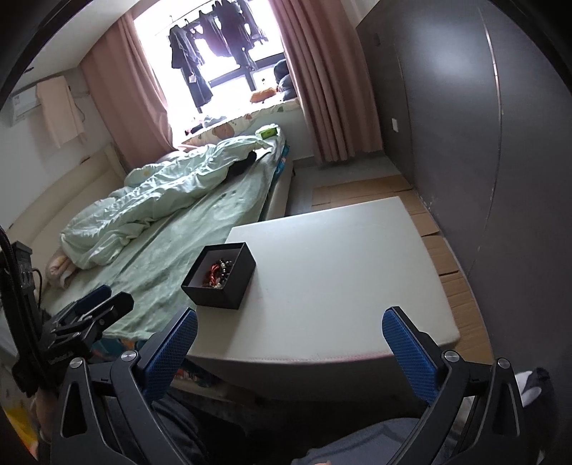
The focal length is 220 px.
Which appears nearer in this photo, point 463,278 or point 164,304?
point 164,304

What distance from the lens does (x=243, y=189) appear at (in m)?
0.812

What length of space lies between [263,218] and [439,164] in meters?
0.828

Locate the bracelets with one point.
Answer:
(216, 273)

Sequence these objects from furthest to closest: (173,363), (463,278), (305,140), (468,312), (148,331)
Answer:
(305,140) > (463,278) > (468,312) > (148,331) > (173,363)

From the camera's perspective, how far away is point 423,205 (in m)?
1.068

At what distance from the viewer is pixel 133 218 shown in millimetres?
866

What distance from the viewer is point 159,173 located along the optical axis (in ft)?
3.989

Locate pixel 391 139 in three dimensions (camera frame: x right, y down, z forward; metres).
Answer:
(0.762, -0.783, 1.365)

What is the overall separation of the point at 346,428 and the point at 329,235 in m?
0.560

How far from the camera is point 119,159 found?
1.868 metres

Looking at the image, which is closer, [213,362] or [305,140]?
[213,362]

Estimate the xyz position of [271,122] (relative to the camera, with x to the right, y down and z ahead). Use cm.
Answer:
(-14.7, -105.7, 168.0)

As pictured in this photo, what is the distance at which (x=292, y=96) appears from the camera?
1549mm

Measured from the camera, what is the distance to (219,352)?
1.006 ft

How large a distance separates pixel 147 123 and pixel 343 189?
6.236 feet

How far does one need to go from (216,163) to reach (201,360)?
2.851ft

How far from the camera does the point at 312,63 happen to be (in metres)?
1.201
